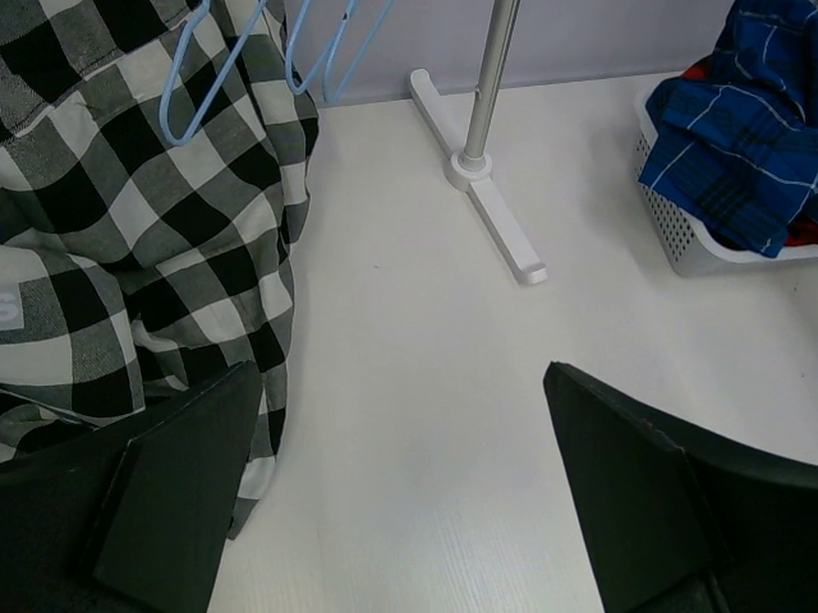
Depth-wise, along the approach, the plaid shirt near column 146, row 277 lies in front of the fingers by 21.5 centimeters.
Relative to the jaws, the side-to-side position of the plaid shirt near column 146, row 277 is 22.8 centimeters to the left.
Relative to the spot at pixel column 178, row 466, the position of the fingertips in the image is higher.
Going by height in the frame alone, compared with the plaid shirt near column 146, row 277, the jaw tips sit lower.
